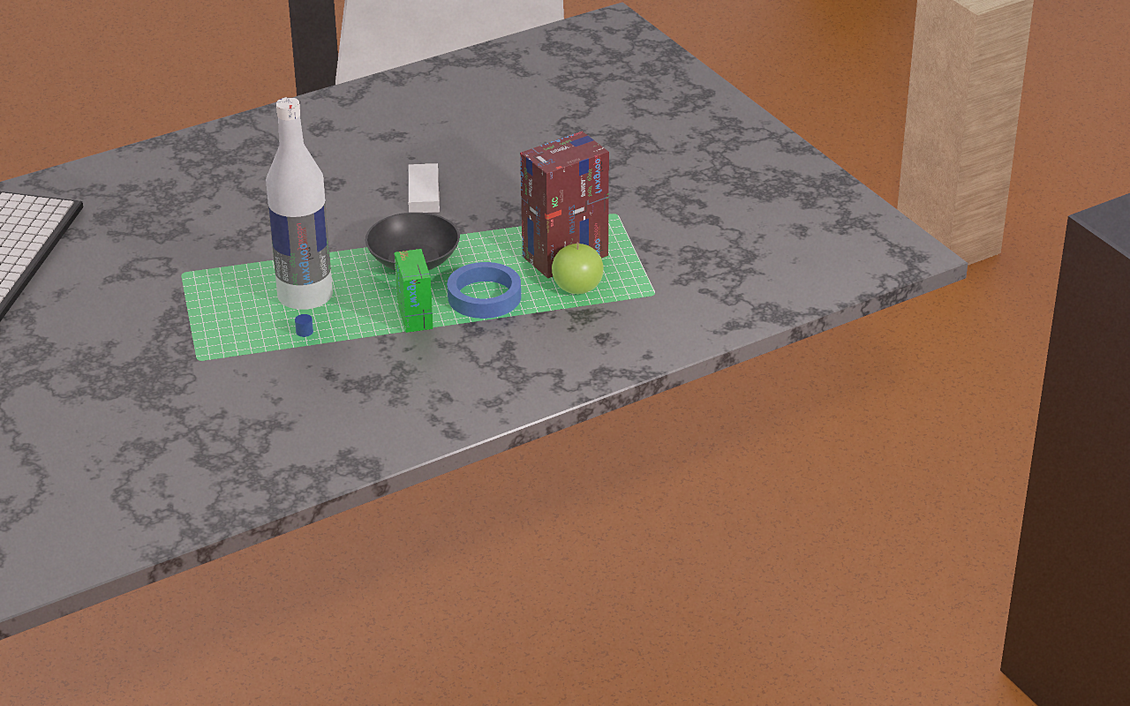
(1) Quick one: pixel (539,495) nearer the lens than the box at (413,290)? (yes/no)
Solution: no
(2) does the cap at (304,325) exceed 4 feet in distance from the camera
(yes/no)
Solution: yes
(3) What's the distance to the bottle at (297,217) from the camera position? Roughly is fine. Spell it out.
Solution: ten feet
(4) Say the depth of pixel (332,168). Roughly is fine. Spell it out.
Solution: eleven feet
